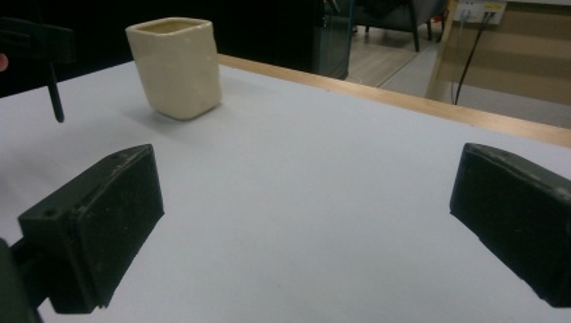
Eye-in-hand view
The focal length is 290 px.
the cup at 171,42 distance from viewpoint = 31.7cm.
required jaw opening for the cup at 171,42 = 9.9cm.
